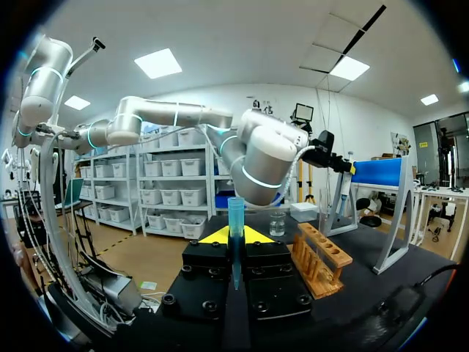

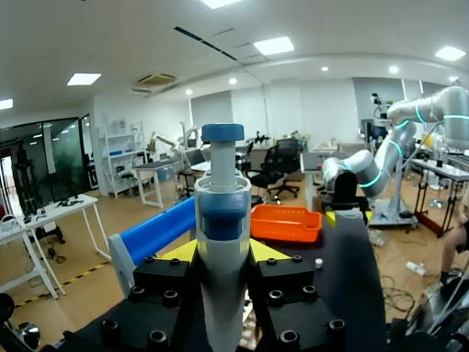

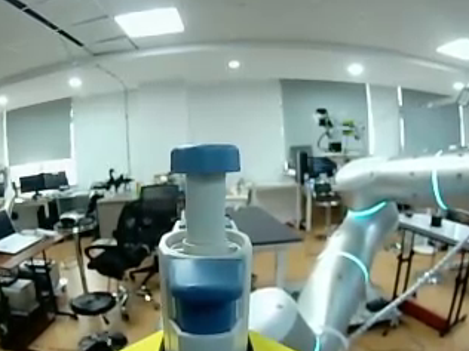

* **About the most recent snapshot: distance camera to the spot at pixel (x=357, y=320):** 6 ft
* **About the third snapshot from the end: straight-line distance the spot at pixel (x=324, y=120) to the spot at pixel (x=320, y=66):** 3 ft
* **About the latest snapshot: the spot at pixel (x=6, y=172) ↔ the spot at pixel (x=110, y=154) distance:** 8 ft
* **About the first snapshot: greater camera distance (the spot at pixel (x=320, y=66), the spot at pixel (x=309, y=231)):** The spot at pixel (x=320, y=66)
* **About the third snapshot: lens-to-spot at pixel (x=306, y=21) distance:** 10 ft
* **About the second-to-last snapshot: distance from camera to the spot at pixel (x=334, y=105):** 15 ft
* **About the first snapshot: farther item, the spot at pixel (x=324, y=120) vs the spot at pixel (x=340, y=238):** The spot at pixel (x=324, y=120)
